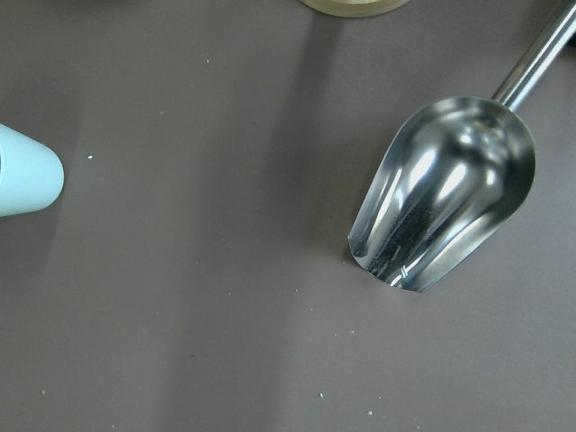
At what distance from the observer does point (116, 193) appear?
0.34 m

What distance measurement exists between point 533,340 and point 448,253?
0.10m

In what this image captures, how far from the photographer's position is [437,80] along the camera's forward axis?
0.33m

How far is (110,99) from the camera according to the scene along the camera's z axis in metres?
0.35

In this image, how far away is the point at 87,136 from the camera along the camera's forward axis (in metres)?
0.35

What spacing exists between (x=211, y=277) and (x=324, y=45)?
0.21 metres

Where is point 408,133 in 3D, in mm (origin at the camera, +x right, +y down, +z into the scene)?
(83, -57, 291)

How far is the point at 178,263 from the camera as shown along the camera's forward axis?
339 millimetres

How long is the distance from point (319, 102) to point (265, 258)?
133 mm

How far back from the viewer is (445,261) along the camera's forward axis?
0.981 ft

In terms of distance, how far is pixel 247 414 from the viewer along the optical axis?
332 mm

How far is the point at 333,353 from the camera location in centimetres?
32.8

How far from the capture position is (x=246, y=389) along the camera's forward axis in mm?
332

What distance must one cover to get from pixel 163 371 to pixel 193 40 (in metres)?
0.27

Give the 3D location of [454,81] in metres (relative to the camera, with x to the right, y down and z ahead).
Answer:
(0.130, -0.104, 0.326)

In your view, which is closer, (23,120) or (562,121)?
(562,121)

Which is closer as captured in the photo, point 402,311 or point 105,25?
point 402,311

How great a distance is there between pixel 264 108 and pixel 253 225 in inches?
3.75

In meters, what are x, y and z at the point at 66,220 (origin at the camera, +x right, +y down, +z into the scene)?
(-0.186, 0.005, 0.348)

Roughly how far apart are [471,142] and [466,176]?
2.4 cm

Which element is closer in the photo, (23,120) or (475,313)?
(475,313)
